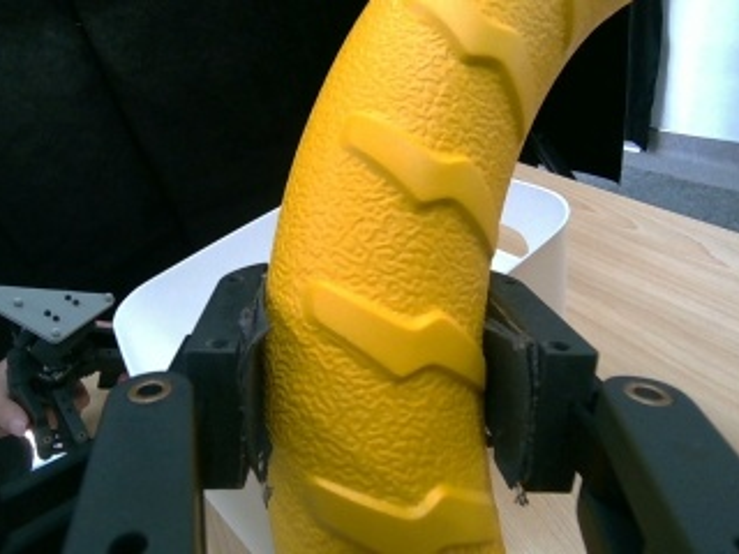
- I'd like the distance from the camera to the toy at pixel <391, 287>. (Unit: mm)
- I'd say 78 mm.
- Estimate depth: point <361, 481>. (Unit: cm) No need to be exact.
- That's 8 cm.
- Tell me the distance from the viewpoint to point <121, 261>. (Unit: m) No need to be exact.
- Close to 1.29 m.
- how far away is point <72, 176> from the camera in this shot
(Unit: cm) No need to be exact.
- Point <72, 176> sits about 114 cm away.
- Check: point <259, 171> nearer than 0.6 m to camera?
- No.
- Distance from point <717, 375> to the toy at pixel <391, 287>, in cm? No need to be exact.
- Just about 36 cm.
